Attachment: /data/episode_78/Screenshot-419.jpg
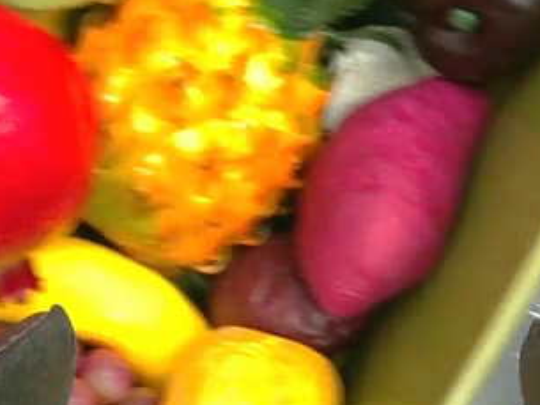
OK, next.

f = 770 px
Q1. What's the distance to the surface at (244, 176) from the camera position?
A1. 0.257 m

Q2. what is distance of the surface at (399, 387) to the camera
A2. 0.226 m

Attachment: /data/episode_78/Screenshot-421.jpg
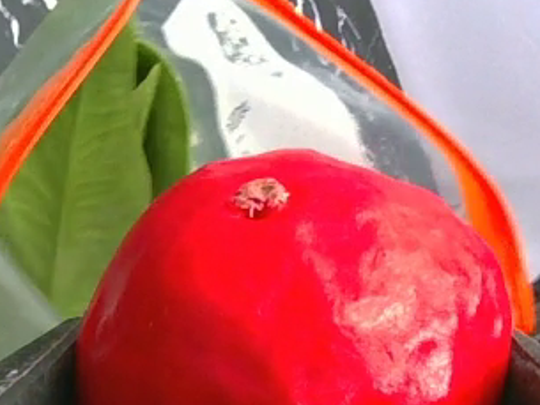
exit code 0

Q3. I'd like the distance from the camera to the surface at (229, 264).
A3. 0.107 m

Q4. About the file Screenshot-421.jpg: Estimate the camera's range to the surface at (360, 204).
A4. 0.114 m

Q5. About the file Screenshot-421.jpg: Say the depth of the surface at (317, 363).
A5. 0.102 m

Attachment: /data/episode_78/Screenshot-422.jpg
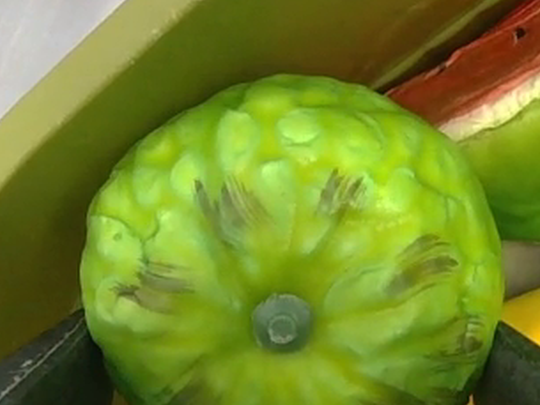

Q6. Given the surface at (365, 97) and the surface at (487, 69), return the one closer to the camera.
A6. The surface at (365, 97)

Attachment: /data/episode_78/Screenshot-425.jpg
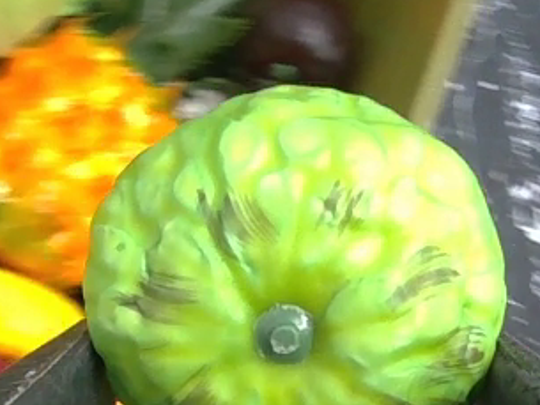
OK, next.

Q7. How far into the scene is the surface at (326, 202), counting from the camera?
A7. 0.112 m

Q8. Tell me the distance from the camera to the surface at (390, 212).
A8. 0.113 m

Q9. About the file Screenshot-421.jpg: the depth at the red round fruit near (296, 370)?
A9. 0.102 m

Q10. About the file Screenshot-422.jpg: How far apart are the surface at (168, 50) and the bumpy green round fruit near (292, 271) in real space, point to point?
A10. 0.038 m

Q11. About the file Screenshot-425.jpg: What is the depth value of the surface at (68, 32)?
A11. 0.305 m

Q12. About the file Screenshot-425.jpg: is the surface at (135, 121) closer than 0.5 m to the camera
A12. Yes

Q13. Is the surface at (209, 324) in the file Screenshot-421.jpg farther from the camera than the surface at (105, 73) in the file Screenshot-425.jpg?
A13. No

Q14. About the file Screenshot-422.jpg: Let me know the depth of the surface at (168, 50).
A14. 0.117 m

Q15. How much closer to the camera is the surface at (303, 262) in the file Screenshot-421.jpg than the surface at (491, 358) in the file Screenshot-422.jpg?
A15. 0.023 m

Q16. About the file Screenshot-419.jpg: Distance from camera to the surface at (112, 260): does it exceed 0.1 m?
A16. Yes

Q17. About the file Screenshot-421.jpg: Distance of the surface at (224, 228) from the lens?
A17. 0.111 m

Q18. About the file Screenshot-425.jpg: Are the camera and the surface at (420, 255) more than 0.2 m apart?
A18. No

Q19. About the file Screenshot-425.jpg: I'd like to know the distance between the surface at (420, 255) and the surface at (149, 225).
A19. 0.041 m

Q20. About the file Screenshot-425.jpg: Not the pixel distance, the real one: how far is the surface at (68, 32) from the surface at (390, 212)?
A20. 0.225 m

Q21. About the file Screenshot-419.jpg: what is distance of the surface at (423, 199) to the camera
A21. 0.240 m

